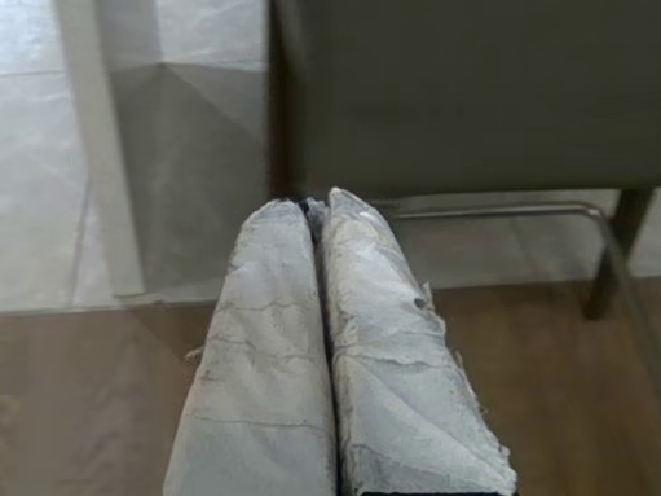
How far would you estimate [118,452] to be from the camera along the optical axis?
88.7 cm

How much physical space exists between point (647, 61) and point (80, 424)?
73.8 centimetres

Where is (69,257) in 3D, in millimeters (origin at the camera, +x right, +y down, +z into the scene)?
(-355, 12, 1105)

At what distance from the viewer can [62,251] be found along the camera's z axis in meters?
1.114

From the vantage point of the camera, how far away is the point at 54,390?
0.944 meters

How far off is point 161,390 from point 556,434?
439mm

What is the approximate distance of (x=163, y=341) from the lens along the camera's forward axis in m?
1.006

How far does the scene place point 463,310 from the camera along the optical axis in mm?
1062

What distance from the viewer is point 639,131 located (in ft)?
1.241

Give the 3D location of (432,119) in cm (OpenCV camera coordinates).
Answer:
(4.1, -5.3, 36.3)

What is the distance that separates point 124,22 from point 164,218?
0.958ft

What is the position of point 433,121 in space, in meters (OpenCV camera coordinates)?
(0.042, -0.053, 0.363)

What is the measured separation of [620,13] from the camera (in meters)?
0.340

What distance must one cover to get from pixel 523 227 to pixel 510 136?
2.729ft

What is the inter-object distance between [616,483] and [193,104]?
86.7 cm

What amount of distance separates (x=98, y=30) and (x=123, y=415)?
417 mm

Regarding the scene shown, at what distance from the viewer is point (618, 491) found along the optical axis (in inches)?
34.82

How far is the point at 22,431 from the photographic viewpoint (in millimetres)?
899
